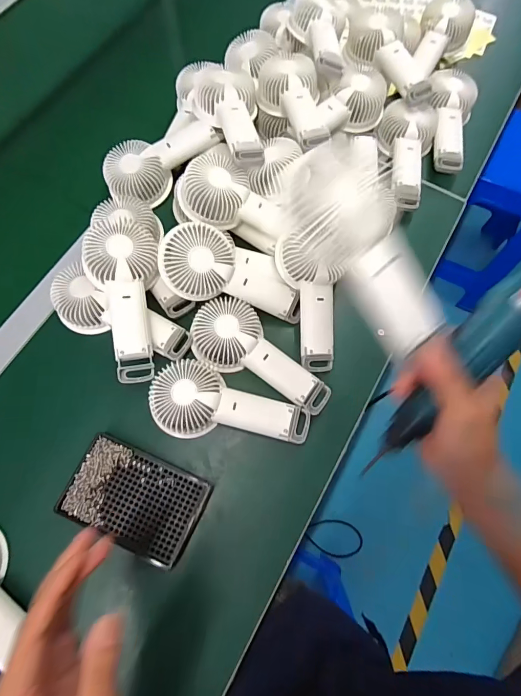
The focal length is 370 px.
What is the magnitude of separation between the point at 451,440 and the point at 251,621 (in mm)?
272

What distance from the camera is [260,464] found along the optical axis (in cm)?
43.0

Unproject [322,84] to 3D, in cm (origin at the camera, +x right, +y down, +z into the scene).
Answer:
(8.9, -38.1, 53.0)

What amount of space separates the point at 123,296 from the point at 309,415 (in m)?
0.248

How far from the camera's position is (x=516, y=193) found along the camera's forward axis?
894mm

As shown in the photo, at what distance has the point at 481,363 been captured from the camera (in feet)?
0.924

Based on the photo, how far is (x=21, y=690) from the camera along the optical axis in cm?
20.8

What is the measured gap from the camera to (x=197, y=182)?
43.3 cm

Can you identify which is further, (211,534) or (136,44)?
(136,44)

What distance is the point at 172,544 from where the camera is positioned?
14.77 inches

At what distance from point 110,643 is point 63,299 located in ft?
1.152

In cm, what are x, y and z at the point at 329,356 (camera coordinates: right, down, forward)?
(8.3, 1.0, 44.0)

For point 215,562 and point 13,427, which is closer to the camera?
point 215,562

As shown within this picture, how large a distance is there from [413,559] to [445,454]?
937 mm

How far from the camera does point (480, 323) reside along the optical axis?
281mm

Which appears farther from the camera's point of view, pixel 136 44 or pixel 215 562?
pixel 136 44

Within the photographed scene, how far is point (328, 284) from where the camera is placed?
1.418 ft

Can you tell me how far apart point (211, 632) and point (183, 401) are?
230 mm

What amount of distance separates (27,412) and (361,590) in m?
0.986

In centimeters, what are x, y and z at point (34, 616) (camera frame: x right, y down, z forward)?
(-13.7, 16.3, 22.2)

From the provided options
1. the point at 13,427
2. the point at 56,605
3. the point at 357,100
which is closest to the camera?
the point at 56,605

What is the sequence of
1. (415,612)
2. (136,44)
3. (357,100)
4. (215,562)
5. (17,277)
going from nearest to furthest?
(215,562) < (357,100) < (17,277) < (136,44) < (415,612)

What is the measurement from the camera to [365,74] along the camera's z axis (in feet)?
1.677
